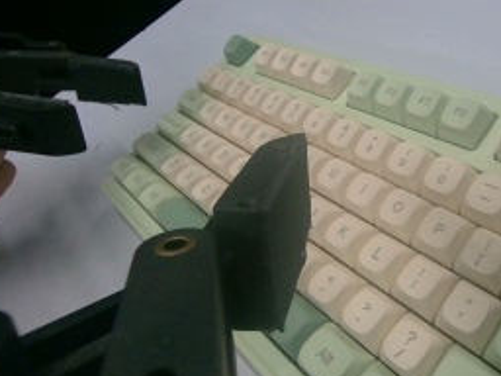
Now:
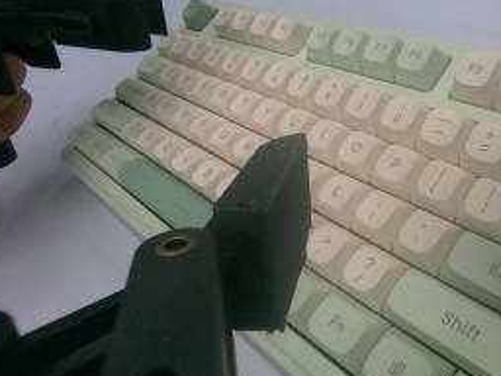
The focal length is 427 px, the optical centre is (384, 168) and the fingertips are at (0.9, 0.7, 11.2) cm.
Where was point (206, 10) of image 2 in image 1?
[247, 46]
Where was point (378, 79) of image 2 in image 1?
[421, 132]
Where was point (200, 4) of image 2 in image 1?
[241, 40]
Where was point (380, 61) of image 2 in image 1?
[424, 115]
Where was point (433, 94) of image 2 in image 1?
[478, 154]
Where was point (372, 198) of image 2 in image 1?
[415, 264]
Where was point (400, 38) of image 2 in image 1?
[445, 92]
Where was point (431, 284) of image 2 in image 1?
[474, 364]
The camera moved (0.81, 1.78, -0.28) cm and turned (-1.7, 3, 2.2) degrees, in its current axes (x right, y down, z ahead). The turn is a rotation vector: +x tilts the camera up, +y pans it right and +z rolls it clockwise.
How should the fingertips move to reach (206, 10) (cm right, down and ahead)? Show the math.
Match in image 1: (247, 46)
Lens distortion: small
With the camera's turn undone = (247, 46) rotated by (1.7, -3, -2.2) degrees = (216, 36)
Disparity in y = 36 - 10 = 26 px
Pixels from centre = 36 - 168 = -132 px
Depth = (focal length * move down - pixels from centre * move ahead) / disparity = (427 * 1.78 - (-132) * (-0.28)) / 26 = (760.06 - 36.96) / 26 = 723.1 / 26 = 27.8 cm
Right of the camera = (x - centre x) * depth / focal length = (206 - 384) * 27.8 / 427 = -11.6 cm
Down from the camera = (y - centre y) * depth / focal length = (10 - 168) * 27.8 / 427 = -10.3 cm
Offset = (right, down, depth) - fingertips = (-11.6, -10.3, 27.8) - (0.9, 0.7, 11.2) = (-12.5, -11.0, 16.6) cm
Is that point where the fingertips would close? no
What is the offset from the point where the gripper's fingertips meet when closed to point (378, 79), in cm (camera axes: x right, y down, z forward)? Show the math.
Match in image 1: (421, 132)
Lens distortion: small
With the camera's turn undone = (421, 132) rotated by (1.7, -3, -2.2) degrees = (397, 118)
Disparity in y = 118 - 79 = 39 px
Pixels from centre = 118 - 168 = -50 px
Depth = (focal length * move down - pixels from centre * move ahead) / disparity = (427 * 1.78 - (-50) * (-0.28)) / 39 = (760.06 - 14) / 39 = 746.06 / 39 = 19.1 cm
Right of the camera = (x - centre x) * depth / focal length = (378 - 384) * 19.1 / 427 = -0.3 cm
Down from the camera = (y - centre y) * depth / focal length = (79 - 168) * 19.1 / 427 = -4.0 cm
Offset = (right, down, depth) - fingertips = (-0.3, -4.0, 19.1) - (0.9, 0.7, 11.2) = (-1.2, -4.7, 7.9) cm
Is that point where the fingertips would close? no
